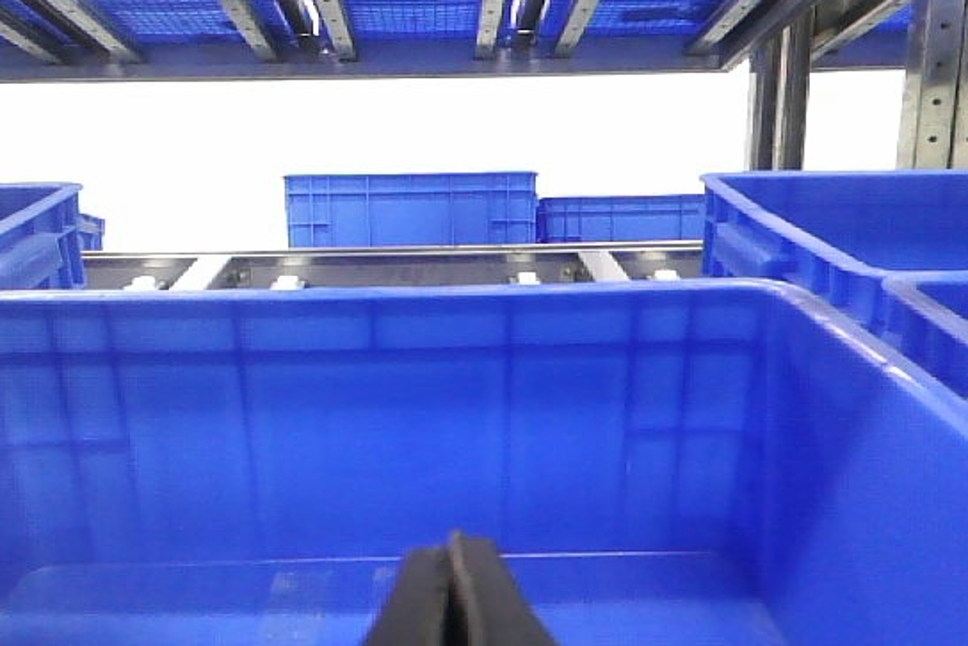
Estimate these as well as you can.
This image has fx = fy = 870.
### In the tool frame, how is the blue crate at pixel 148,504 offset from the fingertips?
16.3cm to the left / 16.9cm down / 32.9cm forward

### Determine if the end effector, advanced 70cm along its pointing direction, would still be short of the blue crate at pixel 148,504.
no

